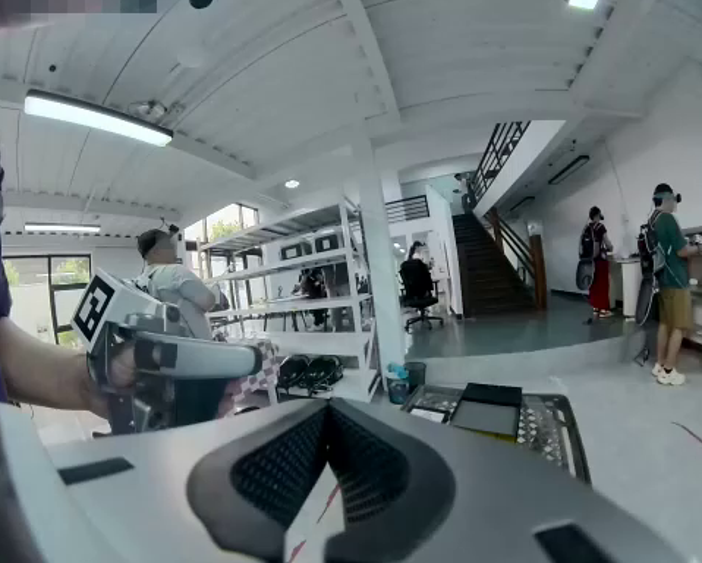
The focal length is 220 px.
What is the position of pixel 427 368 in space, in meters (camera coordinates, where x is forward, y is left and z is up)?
(2.194, -0.814, -0.912)

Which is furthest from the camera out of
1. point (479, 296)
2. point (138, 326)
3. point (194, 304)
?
point (479, 296)

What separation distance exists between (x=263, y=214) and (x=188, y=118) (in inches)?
277.30

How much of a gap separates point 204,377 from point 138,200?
4209 millimetres

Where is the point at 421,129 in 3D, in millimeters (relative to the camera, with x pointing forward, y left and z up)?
(2091, -768, 1620)

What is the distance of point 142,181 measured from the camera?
2133 millimetres

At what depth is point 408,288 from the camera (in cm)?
382.6

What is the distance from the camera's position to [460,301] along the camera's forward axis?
12.075 feet

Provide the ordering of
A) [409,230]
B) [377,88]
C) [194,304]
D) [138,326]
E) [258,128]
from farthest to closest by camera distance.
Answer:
[409,230] → [258,128] → [377,88] → [194,304] → [138,326]

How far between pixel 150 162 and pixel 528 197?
23.559 ft

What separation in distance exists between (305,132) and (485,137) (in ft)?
23.352

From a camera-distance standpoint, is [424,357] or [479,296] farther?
[479,296]

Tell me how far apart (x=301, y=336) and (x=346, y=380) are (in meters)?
0.746

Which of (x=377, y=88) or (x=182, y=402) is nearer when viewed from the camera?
(x=182, y=402)

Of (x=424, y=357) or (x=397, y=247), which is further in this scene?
(x=397, y=247)

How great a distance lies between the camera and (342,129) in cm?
227.4

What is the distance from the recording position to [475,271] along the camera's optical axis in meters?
4.608

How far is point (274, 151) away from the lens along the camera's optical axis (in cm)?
250.1

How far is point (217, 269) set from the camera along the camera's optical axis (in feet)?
21.840

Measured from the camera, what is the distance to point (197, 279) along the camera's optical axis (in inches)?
45.14

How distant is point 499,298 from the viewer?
3.823 meters

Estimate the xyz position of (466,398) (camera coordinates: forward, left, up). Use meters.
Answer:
(0.674, -0.409, -0.399)

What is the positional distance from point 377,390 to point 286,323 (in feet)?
10.734
